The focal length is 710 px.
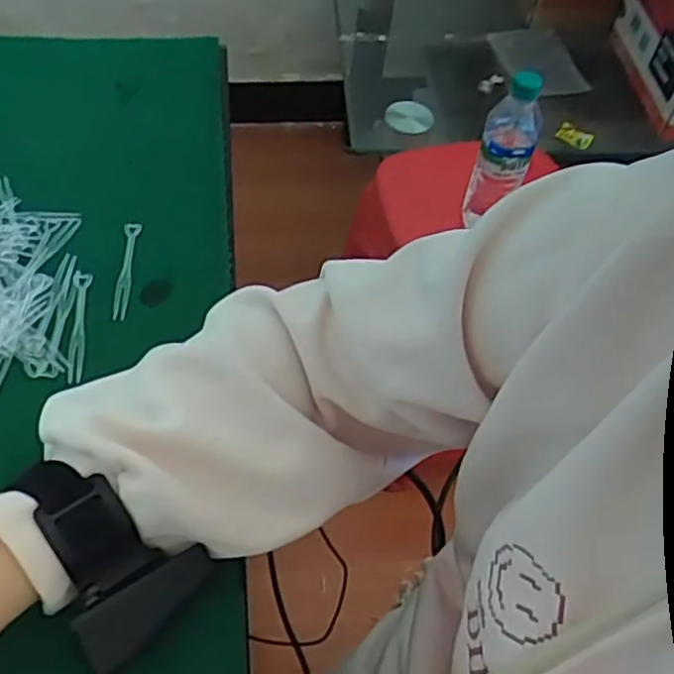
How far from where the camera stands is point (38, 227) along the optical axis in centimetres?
50.7

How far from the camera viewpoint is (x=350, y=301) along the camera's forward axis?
0.38 metres

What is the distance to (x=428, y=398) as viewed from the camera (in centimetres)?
35.5

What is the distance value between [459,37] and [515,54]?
6.61 inches

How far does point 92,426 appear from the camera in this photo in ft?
1.09

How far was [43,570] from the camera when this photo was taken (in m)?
0.32

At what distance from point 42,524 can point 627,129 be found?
116.3 centimetres

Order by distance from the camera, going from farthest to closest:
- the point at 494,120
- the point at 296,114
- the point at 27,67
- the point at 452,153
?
1. the point at 296,114
2. the point at 452,153
3. the point at 494,120
4. the point at 27,67

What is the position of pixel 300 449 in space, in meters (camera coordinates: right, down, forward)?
(-0.019, 0.059, 0.373)

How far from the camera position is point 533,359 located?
303 millimetres

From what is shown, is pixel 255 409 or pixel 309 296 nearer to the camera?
pixel 255 409

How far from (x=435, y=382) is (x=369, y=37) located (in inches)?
43.20

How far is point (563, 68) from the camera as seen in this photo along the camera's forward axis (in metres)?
1.26

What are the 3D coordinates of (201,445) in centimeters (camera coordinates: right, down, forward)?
(-6.7, 5.4, 35.2)

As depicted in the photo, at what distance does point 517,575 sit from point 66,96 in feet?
1.76

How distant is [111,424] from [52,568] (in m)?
0.07

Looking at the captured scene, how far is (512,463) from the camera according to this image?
340 mm

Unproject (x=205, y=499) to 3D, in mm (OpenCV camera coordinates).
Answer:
(-63, 78, 345)

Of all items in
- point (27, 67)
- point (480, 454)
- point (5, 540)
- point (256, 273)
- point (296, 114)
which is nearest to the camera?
point (5, 540)

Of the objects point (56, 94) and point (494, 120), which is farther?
point (494, 120)

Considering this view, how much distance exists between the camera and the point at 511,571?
30.5cm

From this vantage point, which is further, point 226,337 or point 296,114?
point 296,114

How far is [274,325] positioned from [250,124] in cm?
139.5
